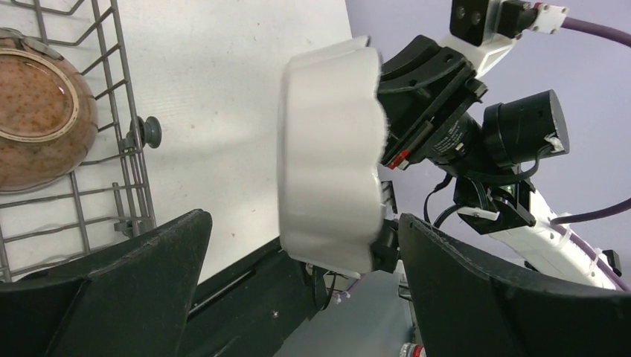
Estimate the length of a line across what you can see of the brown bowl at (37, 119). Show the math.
Actual size ≈ 10.7 cm
Opposite edges: (49, 47), (49, 184)
Apparent size = 184 − 47 = 137 px
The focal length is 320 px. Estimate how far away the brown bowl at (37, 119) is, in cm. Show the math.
Distance from the camera = focal length × actual size / apparent size = 320 × 10.7 / 137 = 25.0 cm
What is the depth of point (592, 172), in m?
0.61
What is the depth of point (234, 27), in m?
0.47
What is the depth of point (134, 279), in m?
0.09
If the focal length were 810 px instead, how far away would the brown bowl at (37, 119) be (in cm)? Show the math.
Distance from the camera = focal length × actual size / apparent size = 810 × 10.7 / 137 = 63.3 cm
